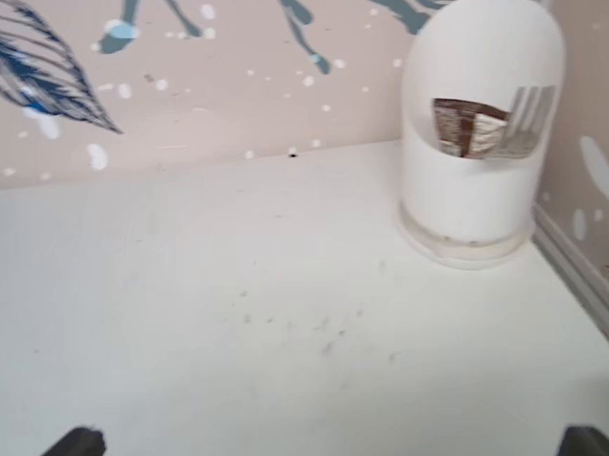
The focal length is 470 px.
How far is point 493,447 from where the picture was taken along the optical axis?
0.29 meters

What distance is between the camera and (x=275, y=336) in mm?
356

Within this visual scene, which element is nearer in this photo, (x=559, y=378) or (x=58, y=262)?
(x=559, y=378)

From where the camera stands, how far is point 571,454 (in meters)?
0.09

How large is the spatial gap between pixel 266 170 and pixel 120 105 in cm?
17.1

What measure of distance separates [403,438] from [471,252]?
151 millimetres

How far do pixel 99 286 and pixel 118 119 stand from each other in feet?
0.66

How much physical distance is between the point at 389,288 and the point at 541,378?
12.1cm

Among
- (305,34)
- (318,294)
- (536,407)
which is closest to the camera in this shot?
(536,407)

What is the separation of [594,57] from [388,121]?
0.713 feet

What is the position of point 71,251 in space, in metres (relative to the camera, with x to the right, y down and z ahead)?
(-0.204, 0.017, 0.431)

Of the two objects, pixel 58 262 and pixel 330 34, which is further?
pixel 330 34

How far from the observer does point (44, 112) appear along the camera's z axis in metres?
0.51

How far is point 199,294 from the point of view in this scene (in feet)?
1.27

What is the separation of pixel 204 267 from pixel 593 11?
0.40 metres

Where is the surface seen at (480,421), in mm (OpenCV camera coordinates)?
(111, 112, 305)

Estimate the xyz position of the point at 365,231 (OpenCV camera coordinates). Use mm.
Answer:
(58, 1, 440)

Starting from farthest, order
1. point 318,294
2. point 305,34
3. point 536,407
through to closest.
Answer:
1. point 305,34
2. point 318,294
3. point 536,407

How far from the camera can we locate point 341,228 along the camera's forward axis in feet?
1.46

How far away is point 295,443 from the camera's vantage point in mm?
300

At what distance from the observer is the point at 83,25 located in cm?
47.0

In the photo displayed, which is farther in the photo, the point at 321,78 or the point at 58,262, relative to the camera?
the point at 321,78

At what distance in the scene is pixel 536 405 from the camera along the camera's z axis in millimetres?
311
